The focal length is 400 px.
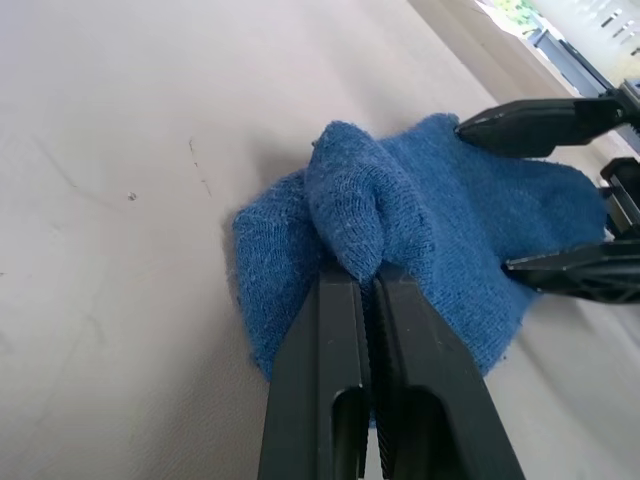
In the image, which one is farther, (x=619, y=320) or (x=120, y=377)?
(x=619, y=320)

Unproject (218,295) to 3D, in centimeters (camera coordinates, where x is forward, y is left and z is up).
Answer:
(9.2, 2.4, -1.3)

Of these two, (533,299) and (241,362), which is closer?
(241,362)

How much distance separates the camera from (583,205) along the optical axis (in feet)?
0.584

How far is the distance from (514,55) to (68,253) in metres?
0.412

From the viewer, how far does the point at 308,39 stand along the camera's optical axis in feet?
0.621

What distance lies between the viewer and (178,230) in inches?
3.80

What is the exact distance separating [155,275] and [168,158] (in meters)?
0.036

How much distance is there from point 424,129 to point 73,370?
158 mm

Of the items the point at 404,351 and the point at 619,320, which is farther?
the point at 619,320

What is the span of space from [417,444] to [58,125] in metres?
0.107

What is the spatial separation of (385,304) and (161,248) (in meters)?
0.054

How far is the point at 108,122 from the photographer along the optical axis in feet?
0.341

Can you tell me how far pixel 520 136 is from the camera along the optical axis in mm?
177

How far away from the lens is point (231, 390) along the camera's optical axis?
3.21 inches

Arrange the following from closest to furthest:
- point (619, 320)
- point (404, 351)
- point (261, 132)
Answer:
point (404, 351)
point (261, 132)
point (619, 320)

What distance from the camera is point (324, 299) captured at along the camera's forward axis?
77 mm

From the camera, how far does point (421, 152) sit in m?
0.163

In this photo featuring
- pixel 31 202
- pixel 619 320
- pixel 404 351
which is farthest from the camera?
pixel 619 320

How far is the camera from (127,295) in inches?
3.26

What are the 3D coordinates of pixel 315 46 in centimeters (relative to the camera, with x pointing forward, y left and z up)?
(18.9, 0.2, 9.4)

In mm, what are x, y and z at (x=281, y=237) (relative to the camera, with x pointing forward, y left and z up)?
(99, 9, 1)

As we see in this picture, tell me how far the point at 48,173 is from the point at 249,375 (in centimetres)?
6.5
